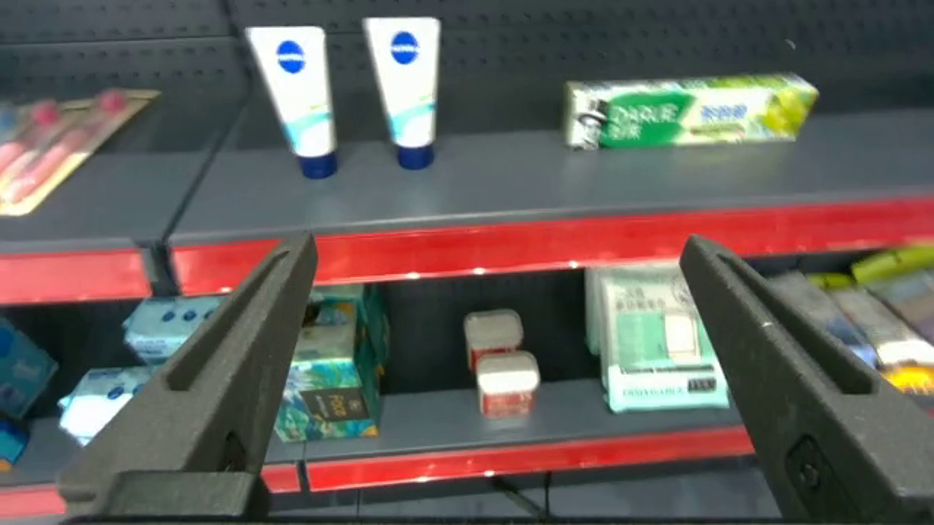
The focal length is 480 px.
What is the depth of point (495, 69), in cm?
61.1
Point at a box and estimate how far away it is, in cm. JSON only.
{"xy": [731, 110], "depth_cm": 43.9}
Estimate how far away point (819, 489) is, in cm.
8.0
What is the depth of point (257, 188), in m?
0.43
